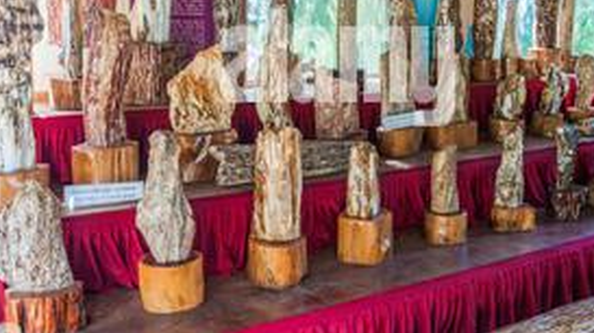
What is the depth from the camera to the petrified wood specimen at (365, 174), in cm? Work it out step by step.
Edge pixels: (366, 140), (362, 219)
True size across the view: about 27.5 cm
Apparent size = sqrt((366 - 362)^2 + (219 - 140)^2) = 79 px
Focal length: about 650 px
Distance = focal length * true size / apparent size = 650 * 27.5 / 79 = 226.3 cm
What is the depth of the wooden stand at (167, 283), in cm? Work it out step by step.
Edge pixels: (137, 283), (205, 283)
True size across the view: about 19.8 cm
Apparent size = 205 - 137 = 68 px
Distance = focal length * true size / apparent size = 650 * 19.8 / 68 = 189.3 cm
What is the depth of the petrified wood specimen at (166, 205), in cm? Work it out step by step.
Edge pixels: (154, 131), (181, 262)
True size across the view: about 38.4 cm
Apparent size = sqrt((181 - 154)^2 + (262 - 131)^2) = 134 px
Distance = focal length * true size / apparent size = 650 * 38.4 / 134 = 186.3 cm
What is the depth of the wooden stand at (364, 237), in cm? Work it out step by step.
Edge pixels: (381, 210), (381, 262)
True size across the view: about 18.6 cm
Apparent size = 262 - 210 = 52 px
Distance = focal length * true size / apparent size = 650 * 18.6 / 52 = 232.5 cm
